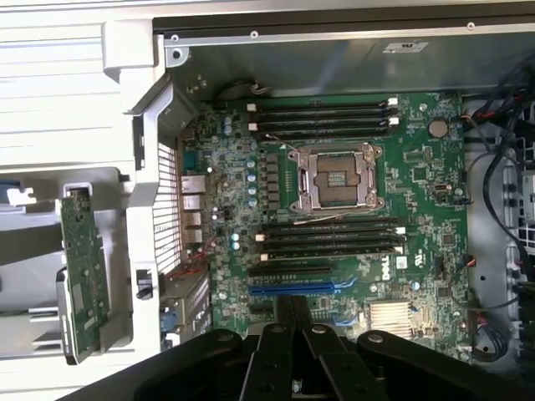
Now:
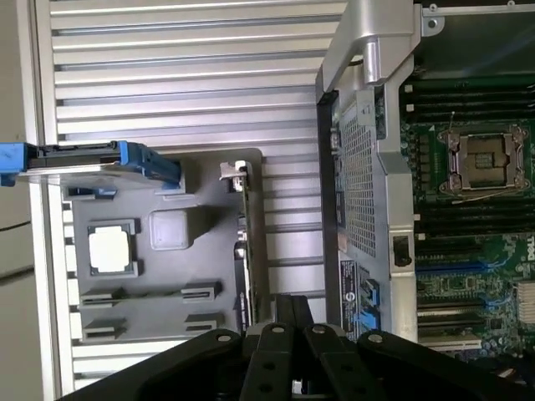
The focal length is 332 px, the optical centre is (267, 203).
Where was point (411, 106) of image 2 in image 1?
[254, 125]
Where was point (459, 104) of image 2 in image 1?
[310, 122]
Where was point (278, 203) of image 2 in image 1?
hidden
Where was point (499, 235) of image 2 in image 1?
[353, 255]
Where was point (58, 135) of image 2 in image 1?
out of view
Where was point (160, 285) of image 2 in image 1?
[18, 303]
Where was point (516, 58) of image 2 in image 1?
[347, 78]
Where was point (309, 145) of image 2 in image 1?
hidden
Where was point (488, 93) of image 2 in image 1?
[340, 110]
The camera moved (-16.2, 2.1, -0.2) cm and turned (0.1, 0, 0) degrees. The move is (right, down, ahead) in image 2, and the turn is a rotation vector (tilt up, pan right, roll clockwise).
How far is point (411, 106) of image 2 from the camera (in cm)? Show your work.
Same point in image 1: (254, 125)
Lens distortion: small
Without the rotation = (254, 125) rotated by (-0.1, 0, 0) degrees = (254, 126)
Disparity in x = 254 - 411 = -157 px
Pixels from centre = 254 - 267 = -13 px
Depth = (focal length · move right - pixels from centre · move ahead) / disparity = (332 · (-16.2) - (-13) · (-0.2)) / (-157) = (-5378.4 - 2.6) / (-157) = -5381 / (-157) = 34.3 cm
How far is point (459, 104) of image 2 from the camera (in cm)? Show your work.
Same point in image 1: (310, 122)
Lens distortion: small
Without the rotation = (310, 122) rotated by (-0.1, 0, 0) degrees = (310, 123)
Disparity in x = 310 - 459 = -149 px
Pixels from centre = 310 - 267 = 43 px
Depth = (focal length · move right - pixels from centre · move ahead) / disparity = (332 · (-16.2) - 43 · (-0.2)) / (-149) = (-5378.4 - (-8.6)) / (-149) = -5369.8 / (-149) = 36.0 cm
